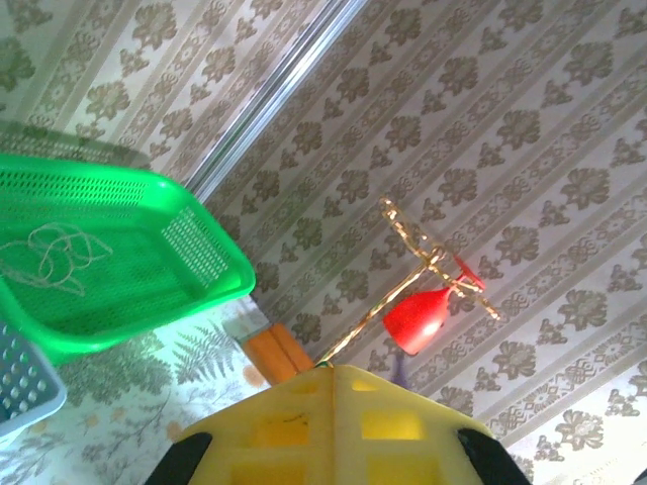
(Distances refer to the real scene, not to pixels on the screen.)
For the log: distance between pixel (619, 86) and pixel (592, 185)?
154 millimeters.
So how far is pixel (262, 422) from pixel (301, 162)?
765 millimeters.
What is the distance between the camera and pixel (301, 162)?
808 millimeters.
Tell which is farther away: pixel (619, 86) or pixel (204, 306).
Pixel (619, 86).
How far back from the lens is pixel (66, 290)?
485 millimeters.
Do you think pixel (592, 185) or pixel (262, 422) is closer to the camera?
Pixel (262, 422).
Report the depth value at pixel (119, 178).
595 millimeters.
